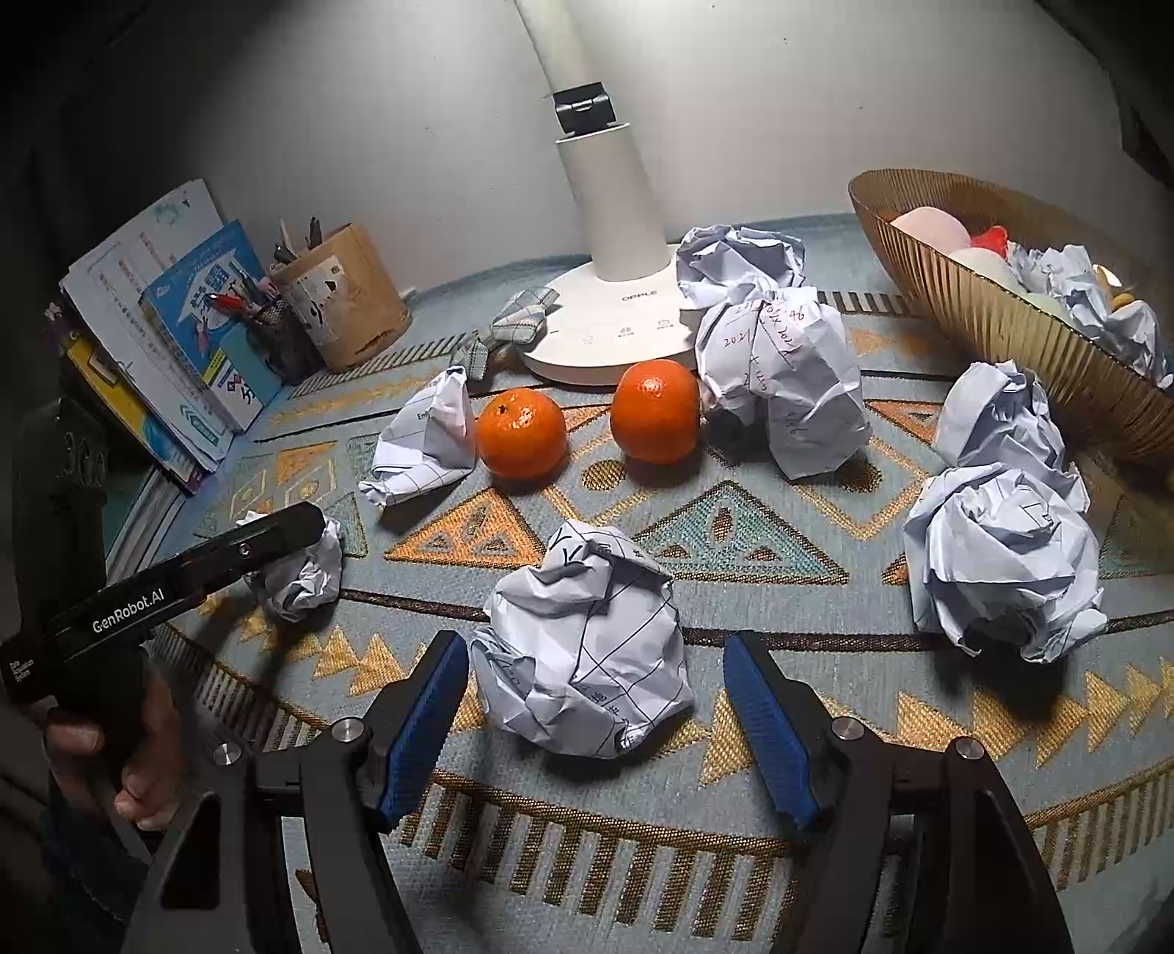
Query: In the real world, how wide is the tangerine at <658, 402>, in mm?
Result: 32mm
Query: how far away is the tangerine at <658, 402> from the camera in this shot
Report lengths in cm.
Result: 15.0cm
